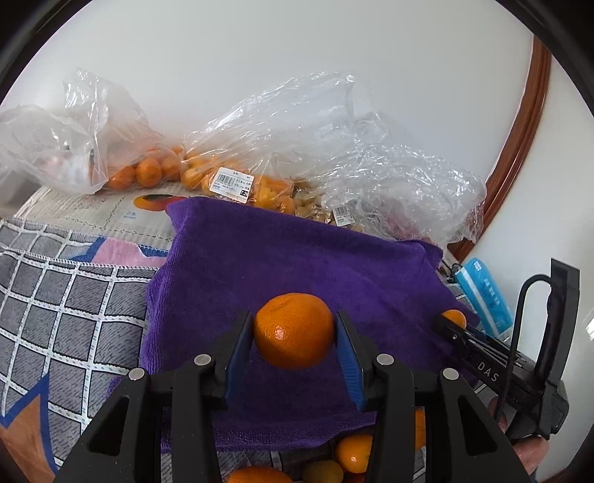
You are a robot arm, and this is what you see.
Input: depth from camera for the spot at (338, 300)
(Unit: centimetres)
Output: 22.6
Input: Estimate the camera's range to the purple towel at (281, 260). (Unit: centimetres)
Output: 23.7
Input: Which sits closer to the camera, the spot at (217, 258) or the round mandarin at (293, 329), in this frame?
Output: round mandarin at (293, 329)
Input: From the camera, how far is the spot at (148, 345) (centimetres)?
Output: 9.8
Input: Which of the spot at (275, 414) and the spot at (267, 341) is the camera farther from?
Output: spot at (275, 414)
Input: Does the spot at (191, 154) lie beyond 12 centimetres of the camera? Write 1 for yes and 0 for no.
Output: 1
Input: What's the distance from my viewpoint to the spot at (171, 274) (centimetres)?
Output: 13.6
